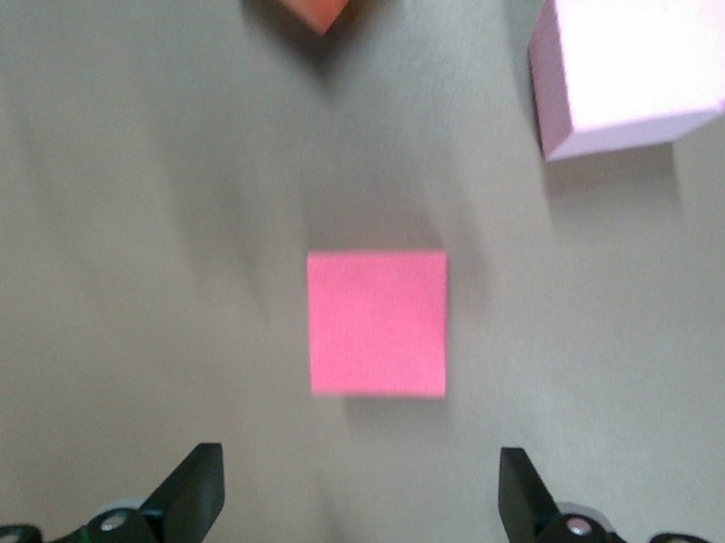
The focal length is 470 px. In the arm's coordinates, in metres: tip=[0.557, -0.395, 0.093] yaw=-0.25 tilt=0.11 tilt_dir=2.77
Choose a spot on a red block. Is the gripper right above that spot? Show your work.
Red block: pixel (377, 324)
Where the gripper would land: (392, 392)
Error right in the picture ≈ 0.000 m
Error up in the picture ≈ 0.047 m
Picture right, in the arm's axes = (cos(yaw), sin(yaw)) = (cos(-0.25), sin(-0.25)) = (0.969, -0.247)
Picture up, in the arm's axes = (-sin(yaw), cos(yaw)) = (0.247, 0.969)
Move = error right × picture right + error up × picture up = 0.000 × (0.969, -0.247) + 0.047 × (0.247, 0.969) = (0.012, 0.046) m
Goal = tip + move = (0.557, -0.395) + (0.012, 0.046) = (0.569, -0.349) m
Length of the move = √(0.012² + 0.046²) = 0.048 m
Lined up (within 0.02 m)? 0.048 ≥ 0.02, so no
